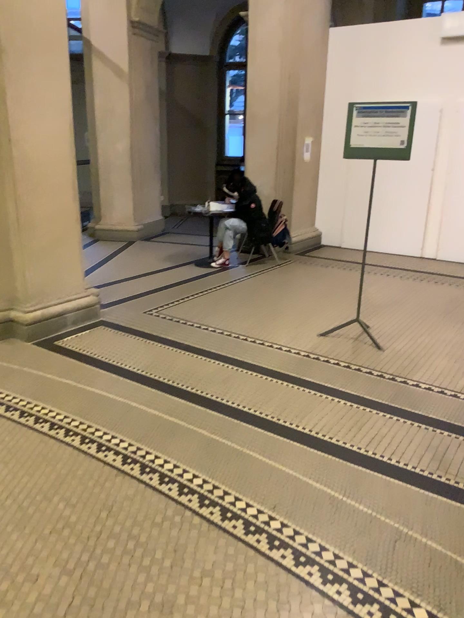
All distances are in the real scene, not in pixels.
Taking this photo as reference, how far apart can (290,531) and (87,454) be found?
1.10 meters

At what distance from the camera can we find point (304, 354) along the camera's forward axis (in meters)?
3.85

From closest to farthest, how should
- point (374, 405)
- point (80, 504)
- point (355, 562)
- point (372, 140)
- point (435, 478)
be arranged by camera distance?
point (355, 562), point (80, 504), point (435, 478), point (374, 405), point (372, 140)

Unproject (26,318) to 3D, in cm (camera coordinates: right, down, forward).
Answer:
(-163, 13, 409)

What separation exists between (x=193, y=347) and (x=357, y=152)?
1.93 meters

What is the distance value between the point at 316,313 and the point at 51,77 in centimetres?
293

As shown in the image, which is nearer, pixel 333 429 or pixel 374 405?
pixel 333 429

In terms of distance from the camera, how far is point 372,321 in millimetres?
4633

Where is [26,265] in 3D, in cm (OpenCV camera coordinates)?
(-159, -29, 400)

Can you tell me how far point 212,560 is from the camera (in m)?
1.94

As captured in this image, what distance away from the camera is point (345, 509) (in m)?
2.22

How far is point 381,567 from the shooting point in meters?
1.92

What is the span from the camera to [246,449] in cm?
266

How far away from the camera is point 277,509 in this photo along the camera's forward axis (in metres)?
2.21

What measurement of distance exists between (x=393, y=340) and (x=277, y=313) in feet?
3.51

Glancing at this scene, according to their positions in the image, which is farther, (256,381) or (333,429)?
(256,381)

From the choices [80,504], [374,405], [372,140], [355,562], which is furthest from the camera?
[372,140]

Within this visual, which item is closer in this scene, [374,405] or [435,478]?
[435,478]

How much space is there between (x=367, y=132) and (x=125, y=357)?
7.96 feet

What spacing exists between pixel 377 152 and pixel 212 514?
2.81 m

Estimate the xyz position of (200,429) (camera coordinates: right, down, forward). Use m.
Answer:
(-0.17, 0.70, 2.83)

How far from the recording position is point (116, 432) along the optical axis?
2779mm

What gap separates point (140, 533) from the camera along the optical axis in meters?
2.06
